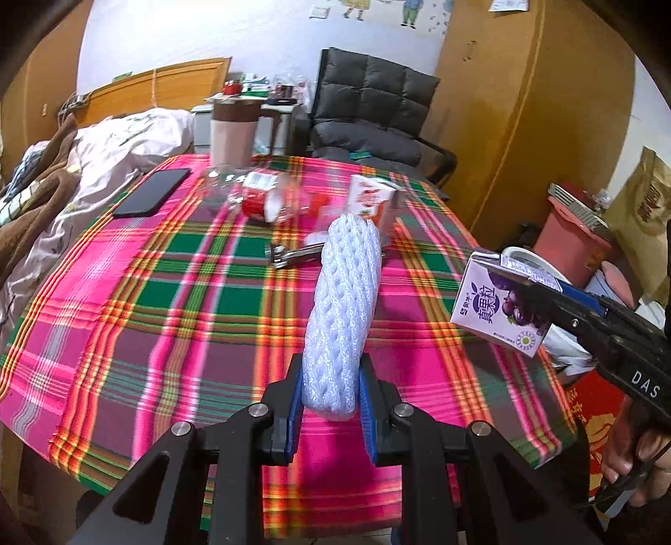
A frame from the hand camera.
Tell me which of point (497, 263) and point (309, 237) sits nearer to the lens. point (497, 263)
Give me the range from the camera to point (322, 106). about 0.737 metres
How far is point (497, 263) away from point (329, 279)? about 0.105 metres
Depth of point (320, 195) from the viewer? about 0.267 metres
